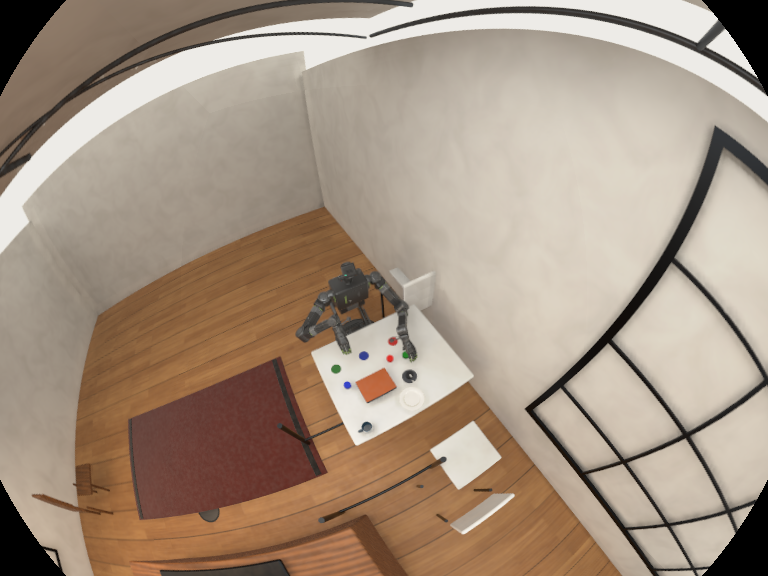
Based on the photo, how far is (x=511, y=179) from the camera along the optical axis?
1.166 meters

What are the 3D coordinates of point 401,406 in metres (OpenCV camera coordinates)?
(0.121, 0.821, 1.662)

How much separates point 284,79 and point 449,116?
12.172 feet

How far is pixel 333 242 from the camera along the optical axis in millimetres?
4292

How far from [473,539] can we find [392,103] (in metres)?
3.748

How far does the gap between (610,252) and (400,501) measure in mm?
2361

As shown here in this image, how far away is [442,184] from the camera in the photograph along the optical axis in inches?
66.91

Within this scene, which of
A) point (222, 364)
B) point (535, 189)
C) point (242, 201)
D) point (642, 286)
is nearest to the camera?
point (642, 286)

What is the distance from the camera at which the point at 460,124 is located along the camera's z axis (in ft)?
4.200

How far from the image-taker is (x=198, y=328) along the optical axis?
3115 millimetres

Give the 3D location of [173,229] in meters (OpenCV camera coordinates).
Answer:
(-4.016, -1.116, 3.702)

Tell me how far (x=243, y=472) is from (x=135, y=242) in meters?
4.607

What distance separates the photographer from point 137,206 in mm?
2994

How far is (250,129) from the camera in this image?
3454 millimetres

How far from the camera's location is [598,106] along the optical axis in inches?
22.38

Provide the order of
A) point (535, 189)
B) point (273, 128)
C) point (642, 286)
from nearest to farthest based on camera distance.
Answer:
point (642, 286) → point (535, 189) → point (273, 128)

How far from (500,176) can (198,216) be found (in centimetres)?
496.8

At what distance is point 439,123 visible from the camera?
56.05 inches

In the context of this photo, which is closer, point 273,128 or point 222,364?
point 222,364

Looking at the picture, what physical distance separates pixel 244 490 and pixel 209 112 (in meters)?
5.200

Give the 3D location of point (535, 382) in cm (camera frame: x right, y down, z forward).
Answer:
(108.5, 67.7, 154.9)

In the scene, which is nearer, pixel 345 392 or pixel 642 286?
pixel 642 286

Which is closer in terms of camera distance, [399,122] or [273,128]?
[399,122]
